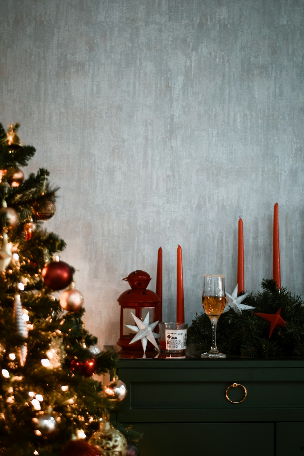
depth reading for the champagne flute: 1.6 m
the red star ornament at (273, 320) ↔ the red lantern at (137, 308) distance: 0.3 m
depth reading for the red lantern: 1.7 m
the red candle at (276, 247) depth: 1.8 m
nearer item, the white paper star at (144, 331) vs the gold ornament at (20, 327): The gold ornament
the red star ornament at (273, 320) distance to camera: 1.6 m
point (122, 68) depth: 1.9 m
